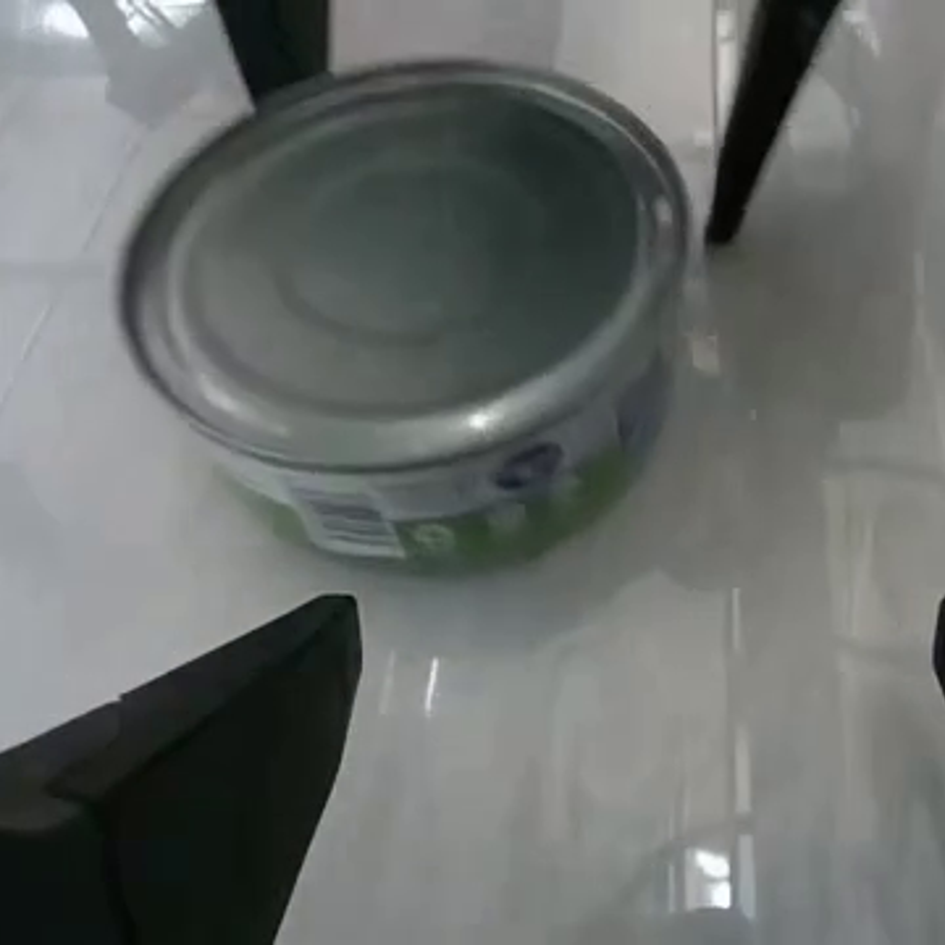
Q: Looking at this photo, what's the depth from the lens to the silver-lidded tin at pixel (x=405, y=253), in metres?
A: 0.126 m.
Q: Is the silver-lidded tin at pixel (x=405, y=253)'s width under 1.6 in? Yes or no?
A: No.
